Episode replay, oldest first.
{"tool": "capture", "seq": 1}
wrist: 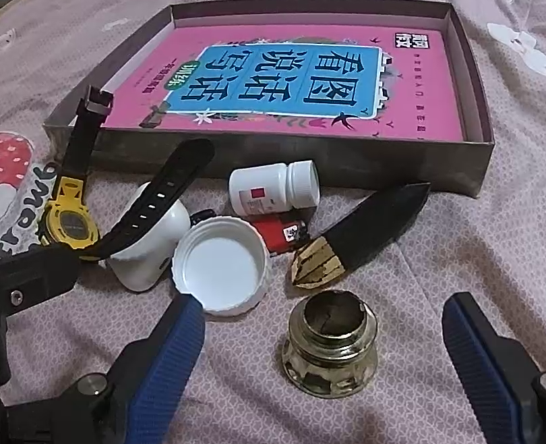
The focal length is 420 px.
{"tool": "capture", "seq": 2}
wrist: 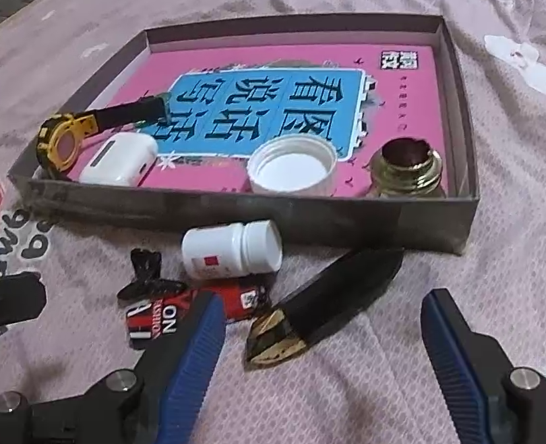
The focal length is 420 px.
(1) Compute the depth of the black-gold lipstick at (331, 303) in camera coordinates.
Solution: About 183 mm
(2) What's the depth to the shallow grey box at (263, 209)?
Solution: About 203 mm
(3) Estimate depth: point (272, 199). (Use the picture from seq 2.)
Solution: About 195 mm
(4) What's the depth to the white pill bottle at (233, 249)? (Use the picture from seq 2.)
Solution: About 198 mm
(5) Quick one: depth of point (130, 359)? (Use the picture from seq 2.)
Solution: About 200 mm
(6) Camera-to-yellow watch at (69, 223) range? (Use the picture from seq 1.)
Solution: About 236 mm
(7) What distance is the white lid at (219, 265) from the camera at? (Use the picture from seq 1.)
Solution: About 215 mm
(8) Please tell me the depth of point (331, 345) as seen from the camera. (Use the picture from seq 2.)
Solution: About 186 mm
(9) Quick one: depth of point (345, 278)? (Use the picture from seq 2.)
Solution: About 184 mm
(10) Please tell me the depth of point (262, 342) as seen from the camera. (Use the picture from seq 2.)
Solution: About 184 mm
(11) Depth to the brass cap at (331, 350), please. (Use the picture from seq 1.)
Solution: About 159 mm
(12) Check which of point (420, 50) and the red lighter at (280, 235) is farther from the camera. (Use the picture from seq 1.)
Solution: Point (420, 50)
